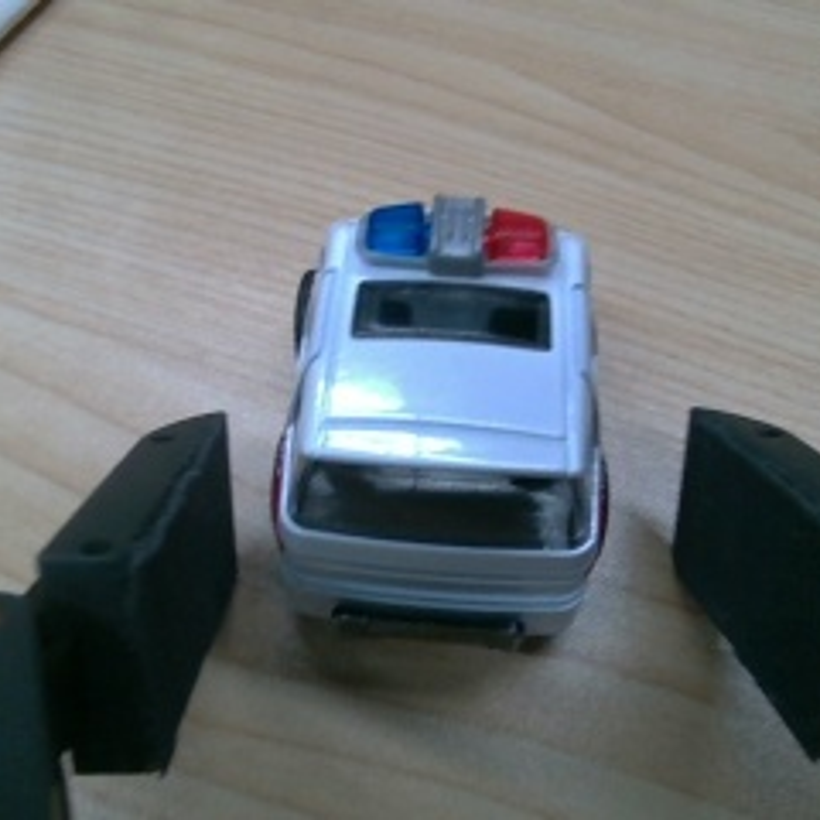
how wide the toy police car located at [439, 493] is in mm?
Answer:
32 mm
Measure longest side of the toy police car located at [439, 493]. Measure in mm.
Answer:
51 mm
